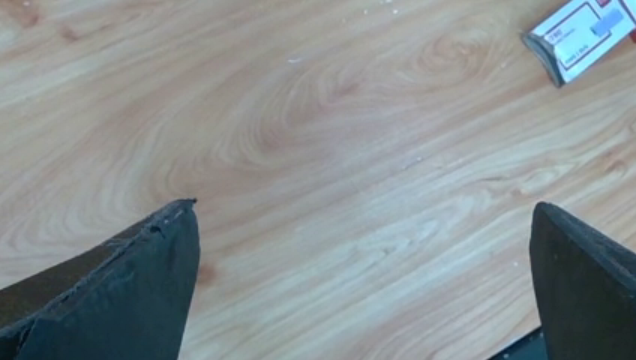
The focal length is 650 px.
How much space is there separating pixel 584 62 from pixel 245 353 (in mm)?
260

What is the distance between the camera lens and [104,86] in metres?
0.34

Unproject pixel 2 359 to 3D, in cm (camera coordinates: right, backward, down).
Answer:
(-3.3, -7.3, 1.9)

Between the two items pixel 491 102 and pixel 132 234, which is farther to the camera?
pixel 491 102

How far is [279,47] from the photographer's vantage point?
0.36m

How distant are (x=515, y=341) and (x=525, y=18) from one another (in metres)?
0.20

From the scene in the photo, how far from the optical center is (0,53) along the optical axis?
33.5cm

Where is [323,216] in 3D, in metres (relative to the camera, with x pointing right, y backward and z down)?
(0.004, -0.357, 0.020)

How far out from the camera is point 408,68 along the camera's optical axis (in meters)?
0.37

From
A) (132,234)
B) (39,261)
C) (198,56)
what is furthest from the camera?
(198,56)

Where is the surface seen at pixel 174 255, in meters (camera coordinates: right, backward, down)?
(-0.028, -0.133, 0.015)

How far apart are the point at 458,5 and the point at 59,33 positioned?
225 mm

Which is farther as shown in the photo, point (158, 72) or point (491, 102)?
point (491, 102)

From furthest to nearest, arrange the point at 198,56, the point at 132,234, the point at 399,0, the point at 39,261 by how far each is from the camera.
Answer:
the point at 399,0 → the point at 198,56 → the point at 39,261 → the point at 132,234

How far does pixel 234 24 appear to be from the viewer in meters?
0.36

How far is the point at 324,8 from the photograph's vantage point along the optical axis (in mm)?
368

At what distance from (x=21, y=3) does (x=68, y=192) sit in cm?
10.1

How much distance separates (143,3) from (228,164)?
98mm

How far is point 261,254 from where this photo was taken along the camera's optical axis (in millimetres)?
349

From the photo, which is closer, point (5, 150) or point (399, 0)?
point (5, 150)

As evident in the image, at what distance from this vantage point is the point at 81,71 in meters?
0.34

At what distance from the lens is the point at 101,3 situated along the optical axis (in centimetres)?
34.6

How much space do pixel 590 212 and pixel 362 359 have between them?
164 millimetres
